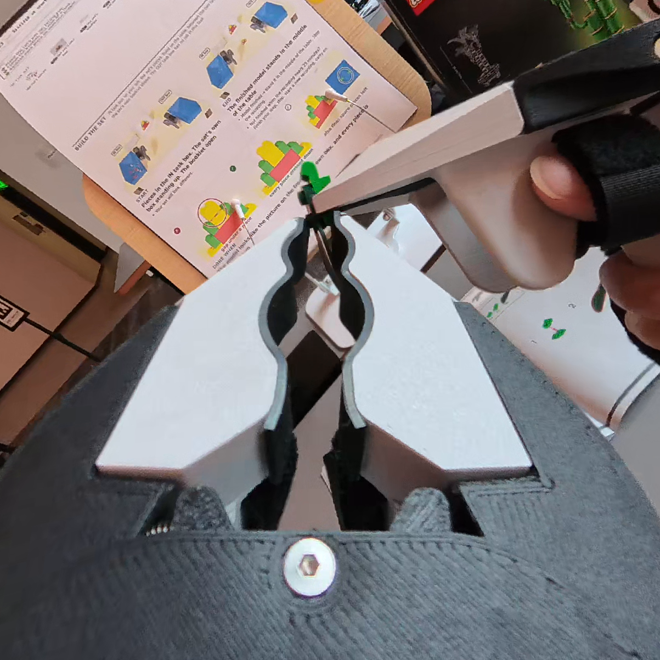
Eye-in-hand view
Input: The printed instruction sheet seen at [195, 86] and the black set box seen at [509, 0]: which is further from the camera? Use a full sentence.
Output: Between the printed instruction sheet seen at [195, 86] and the black set box seen at [509, 0], the greater distance from the camera belongs to the printed instruction sheet.
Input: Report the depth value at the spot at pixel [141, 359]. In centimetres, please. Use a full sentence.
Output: The spot at pixel [141, 359] appears at a camera distance of 8.4 cm.
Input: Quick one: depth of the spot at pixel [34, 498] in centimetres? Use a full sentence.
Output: The range from the camera to the spot at pixel [34, 498] is 6.5 cm.
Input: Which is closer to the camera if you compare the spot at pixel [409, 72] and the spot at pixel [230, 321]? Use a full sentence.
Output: In the comparison between the spot at pixel [409, 72] and the spot at pixel [230, 321], the closer to the camera is the spot at pixel [230, 321].
